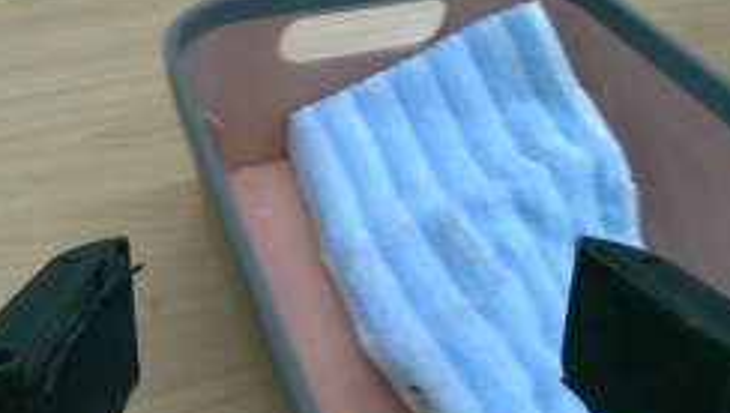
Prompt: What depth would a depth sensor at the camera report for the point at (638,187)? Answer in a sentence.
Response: Along the camera's viewing axis, the point at (638,187) is 11.6 inches out.

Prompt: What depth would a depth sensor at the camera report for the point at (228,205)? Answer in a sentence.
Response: The image puts the point at (228,205) at a depth of 7.2 inches.

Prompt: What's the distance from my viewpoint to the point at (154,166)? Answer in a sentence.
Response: From where the picture was taken, the point at (154,166) is about 12.5 inches away.

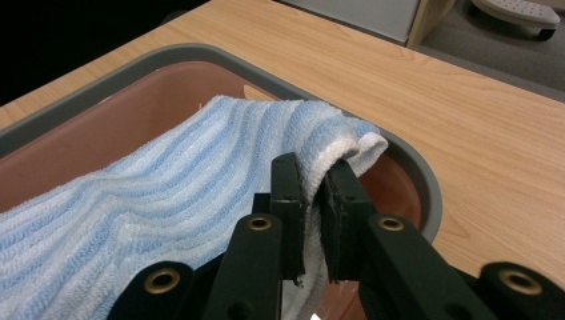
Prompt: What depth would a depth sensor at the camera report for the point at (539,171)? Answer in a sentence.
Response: Along the camera's viewing axis, the point at (539,171) is 8.9 inches out.

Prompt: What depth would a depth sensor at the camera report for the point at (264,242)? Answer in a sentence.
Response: The image puts the point at (264,242) at a depth of 2.5 inches.

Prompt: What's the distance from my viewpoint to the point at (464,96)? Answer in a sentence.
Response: From where the picture was taken, the point at (464,96) is about 11.0 inches away.

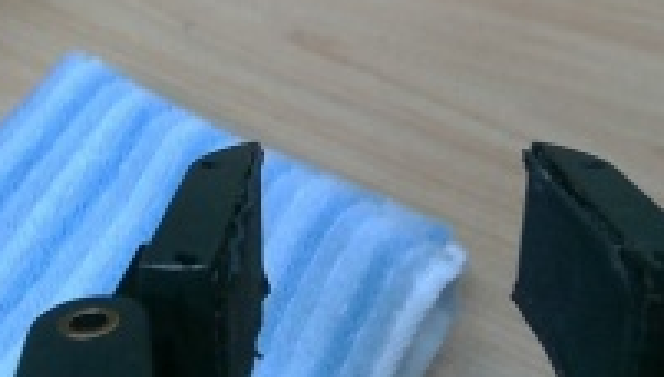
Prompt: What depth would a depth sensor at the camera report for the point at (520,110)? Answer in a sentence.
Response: Along the camera's viewing axis, the point at (520,110) is 8.2 inches out.

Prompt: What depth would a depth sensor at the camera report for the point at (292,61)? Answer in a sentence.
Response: The image puts the point at (292,61) at a depth of 8.9 inches.

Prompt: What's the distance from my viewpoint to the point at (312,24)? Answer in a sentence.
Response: From where the picture was taken, the point at (312,24) is about 9.2 inches away.

